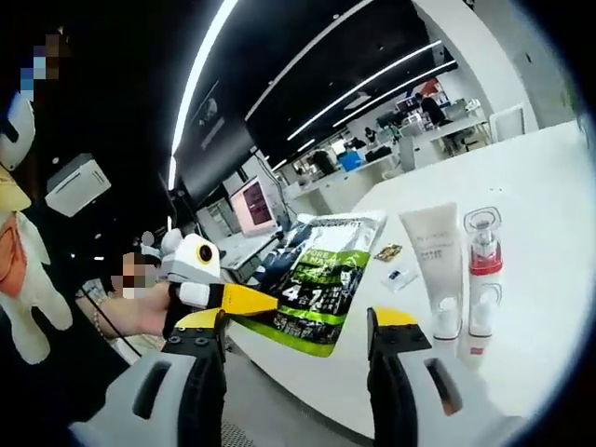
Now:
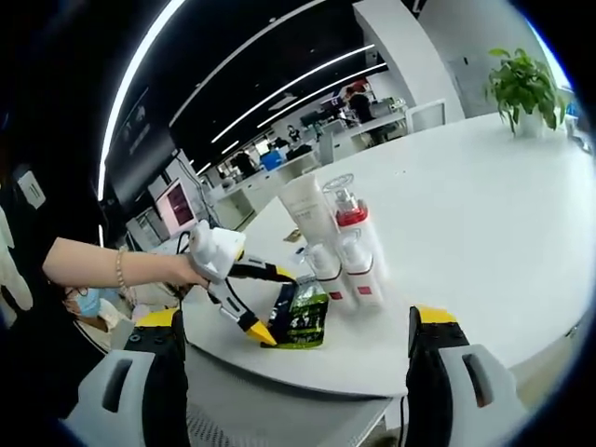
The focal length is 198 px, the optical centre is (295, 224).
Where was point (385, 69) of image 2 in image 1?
[454, 67]
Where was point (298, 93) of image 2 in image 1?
[372, 92]
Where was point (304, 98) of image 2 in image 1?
[378, 97]
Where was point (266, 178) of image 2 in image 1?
[345, 179]
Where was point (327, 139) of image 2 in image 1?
[408, 143]
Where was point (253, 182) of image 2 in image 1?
[331, 182]
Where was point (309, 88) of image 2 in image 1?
[383, 87]
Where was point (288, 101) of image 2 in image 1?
[362, 101]
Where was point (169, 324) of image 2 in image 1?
on the gripper
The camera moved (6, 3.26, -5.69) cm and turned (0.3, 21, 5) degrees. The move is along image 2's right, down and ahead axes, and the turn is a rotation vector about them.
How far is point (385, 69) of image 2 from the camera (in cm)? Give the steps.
Same point in image 1: (454, 67)
Lens distortion: too large to triangulate
Depth by eye ≈ 393.5 cm
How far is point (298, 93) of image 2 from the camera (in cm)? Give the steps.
Same point in image 1: (372, 92)
Lens distortion: too large to triangulate
Depth by eye ≈ 471.0 cm
